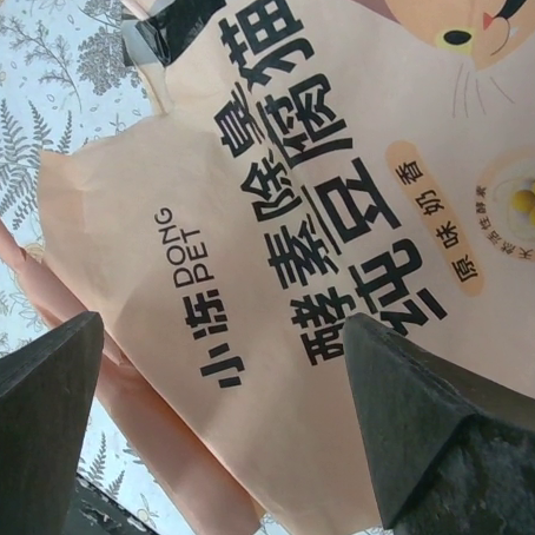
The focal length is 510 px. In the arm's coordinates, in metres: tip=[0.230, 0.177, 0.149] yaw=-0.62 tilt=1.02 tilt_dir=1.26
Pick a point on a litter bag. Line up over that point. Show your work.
Litter bag: at (334, 206)
Spot straight below the gripper: (254, 318)
Error right in the picture ≈ 0.025 m
Error up in the picture ≈ 0.037 m
Picture right, in the arm's axes = (cos(yaw), sin(yaw)) = (cos(-0.62), sin(-0.62)) = (0.814, -0.581)
Picture up, in the arm's axes = (-sin(yaw), cos(yaw)) = (0.581, 0.814)
Move = error right · picture right + error up · picture up = 0.025 · (0.814, -0.581) + 0.037 · (0.581, 0.814) = (0.042, 0.016) m
Goal = tip + move = (0.230, 0.177) + (0.042, 0.016) = (0.272, 0.193) m
Distance to move = √(0.042² + 0.016²) = 0.045 m
Lined up before moving (within 0.02 m)? 0.045 ≥ 0.02, so no
